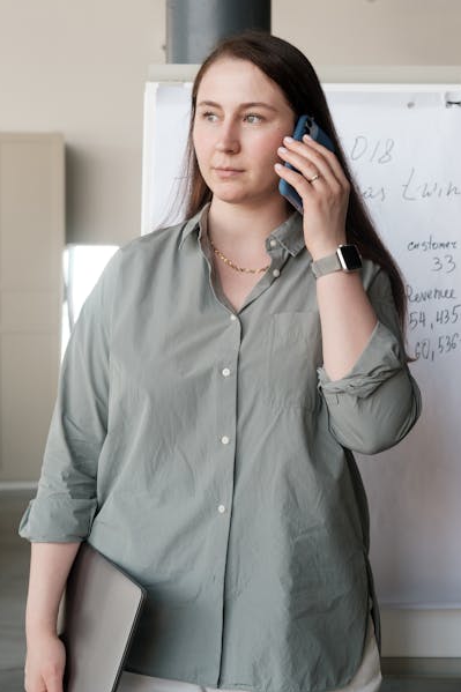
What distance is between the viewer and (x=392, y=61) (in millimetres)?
7493

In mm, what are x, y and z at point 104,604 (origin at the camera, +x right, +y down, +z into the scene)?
(-160, 328, 1246)

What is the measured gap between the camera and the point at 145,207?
2.21 metres

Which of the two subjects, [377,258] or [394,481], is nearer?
[377,258]

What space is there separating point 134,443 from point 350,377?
11.5 inches

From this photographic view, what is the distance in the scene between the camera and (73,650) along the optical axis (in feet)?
4.26

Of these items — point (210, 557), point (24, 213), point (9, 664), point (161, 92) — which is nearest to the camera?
point (210, 557)

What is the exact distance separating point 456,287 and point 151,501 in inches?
49.4

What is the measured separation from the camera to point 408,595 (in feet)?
7.32

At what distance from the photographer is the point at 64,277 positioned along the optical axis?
6.84 m

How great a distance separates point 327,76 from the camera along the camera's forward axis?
2.30 metres

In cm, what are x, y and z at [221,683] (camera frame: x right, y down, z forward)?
(-1, 42, 123)

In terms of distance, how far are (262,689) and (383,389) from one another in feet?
1.31

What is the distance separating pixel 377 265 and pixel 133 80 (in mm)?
6471

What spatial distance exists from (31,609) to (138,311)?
1.36ft

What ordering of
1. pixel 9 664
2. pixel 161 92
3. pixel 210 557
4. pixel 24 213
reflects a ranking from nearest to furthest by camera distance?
pixel 210 557 < pixel 161 92 < pixel 9 664 < pixel 24 213

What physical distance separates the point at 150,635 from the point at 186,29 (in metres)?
2.11

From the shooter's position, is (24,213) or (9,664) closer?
(9,664)

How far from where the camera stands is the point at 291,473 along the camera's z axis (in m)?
1.22

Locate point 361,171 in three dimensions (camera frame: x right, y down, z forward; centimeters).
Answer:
(31, -41, 226)

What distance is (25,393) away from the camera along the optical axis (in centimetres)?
687

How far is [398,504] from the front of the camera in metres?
2.25
